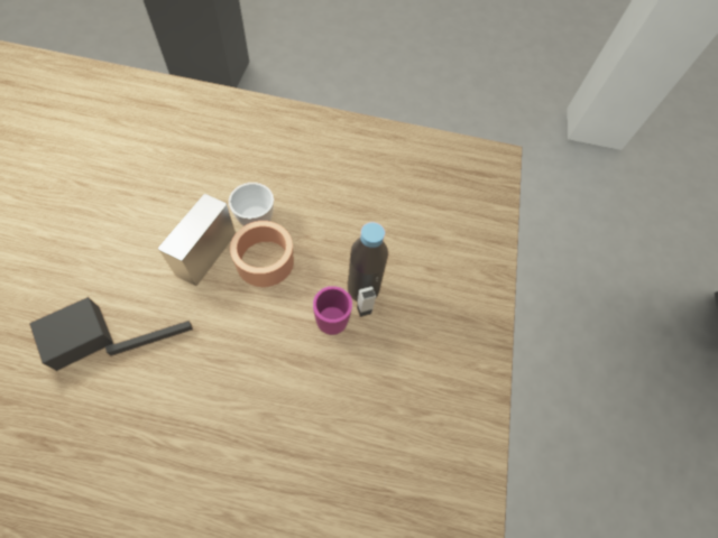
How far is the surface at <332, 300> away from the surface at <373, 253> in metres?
About 0.127 m.

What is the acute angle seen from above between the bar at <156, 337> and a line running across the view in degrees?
About 22°.

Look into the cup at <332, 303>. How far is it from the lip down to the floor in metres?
About 0.060 m.

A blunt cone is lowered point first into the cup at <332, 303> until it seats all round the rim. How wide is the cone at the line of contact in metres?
About 0.048 m.

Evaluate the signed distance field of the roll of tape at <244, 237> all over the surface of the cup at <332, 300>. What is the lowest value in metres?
About 0.075 m.

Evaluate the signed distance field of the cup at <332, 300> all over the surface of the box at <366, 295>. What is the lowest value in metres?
About 0.014 m.

